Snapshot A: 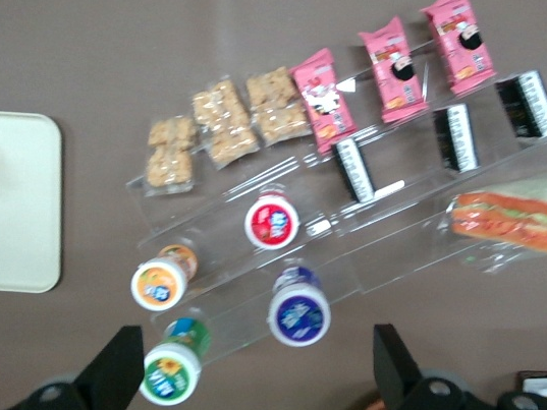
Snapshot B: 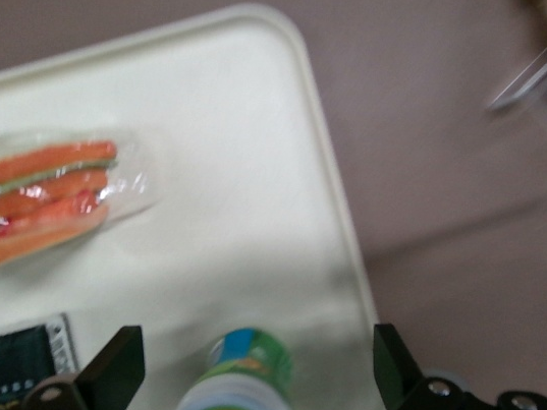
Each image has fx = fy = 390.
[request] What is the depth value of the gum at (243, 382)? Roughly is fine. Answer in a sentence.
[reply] The gum at (243, 382) sits about 17 centimetres away.
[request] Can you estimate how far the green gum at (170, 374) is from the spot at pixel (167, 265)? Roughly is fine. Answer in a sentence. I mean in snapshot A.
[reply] The distance is about 11 centimetres.
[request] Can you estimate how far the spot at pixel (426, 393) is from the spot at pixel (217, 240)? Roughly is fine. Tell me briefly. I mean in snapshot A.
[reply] approx 51 centimetres
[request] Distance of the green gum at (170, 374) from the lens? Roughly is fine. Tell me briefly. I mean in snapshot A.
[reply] About 37 centimetres.
